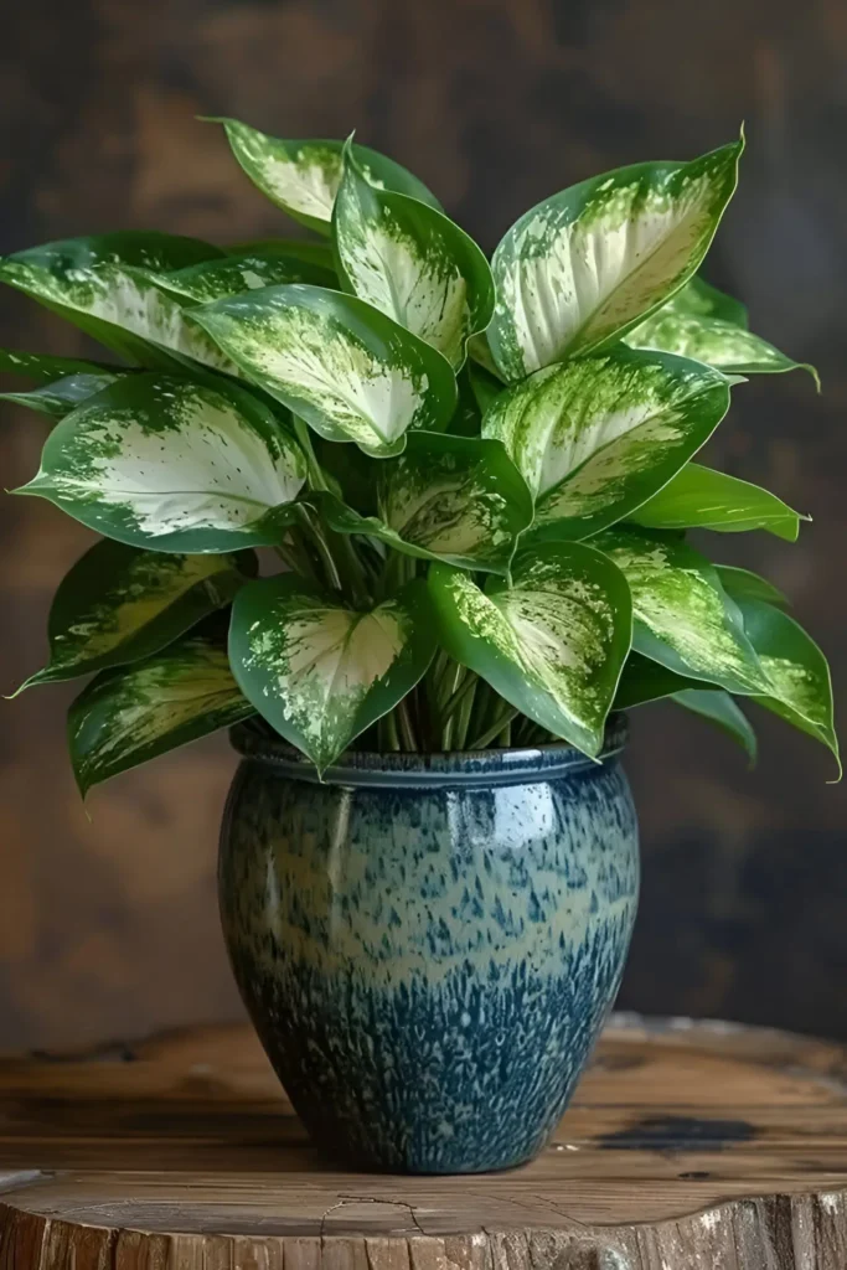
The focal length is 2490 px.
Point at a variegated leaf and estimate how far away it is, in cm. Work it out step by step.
Position in the image: (174, 465)
Edges: (42, 458), (304, 478)
Size in the image = sqrt((304 - 42)^2 + (478 - 458)^2) = 263 px
Real size ≈ 11.3 cm
Distance = focal length * real size / size in the image = 2490 * 11.3 / 263 = 107.0 cm
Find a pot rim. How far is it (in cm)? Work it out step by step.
Position in the image: (432, 762)
Edges: (246, 758), (623, 747)
Size in the image = sqrt((623 - 246)^2 + (758 - 747)^2) = 377 px
Real size ≈ 16.5 cm
Distance = focal length * real size / size in the image = 2490 * 16.5 / 377 = 109.0 cm
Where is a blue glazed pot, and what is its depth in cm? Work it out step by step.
Position in the image: (429, 943)
Edges: (422, 1171), (433, 755)
Size in the image = sqrt((433 - 422)^2 + (1171 - 755)^2) = 416 px
Real size ≈ 18.3 cm
Distance = focal length * real size / size in the image = 2490 * 18.3 / 416 = 109.5 cm
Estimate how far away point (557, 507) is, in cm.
107.9
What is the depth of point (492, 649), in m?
1.007
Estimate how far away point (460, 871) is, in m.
1.083
